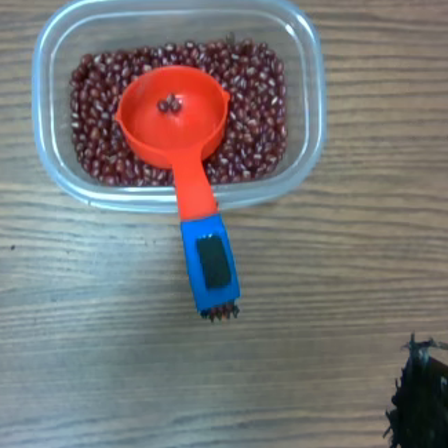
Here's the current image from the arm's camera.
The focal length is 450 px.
(1) How much higher or lower than the tool line is the bowl @ (110, 21), as seen by the wrist camera? I need it in mm. A rough figure will do.
Solution: up: 64 millimeters
(2) Figure out the distance from the fingertips to the scoop @ (175, 138). I need it in mm. A rough figure will do.
Solution: 192 millimeters
(3) Whether the bowl @ (110, 21) is to the gripper's right. Reply YES or NO.
Solution: NO
(4) how far do I still have to push forward to be even with the bowl @ (110, 21)
I need it in mm. A rough figure will do.
Solution: 203 millimeters
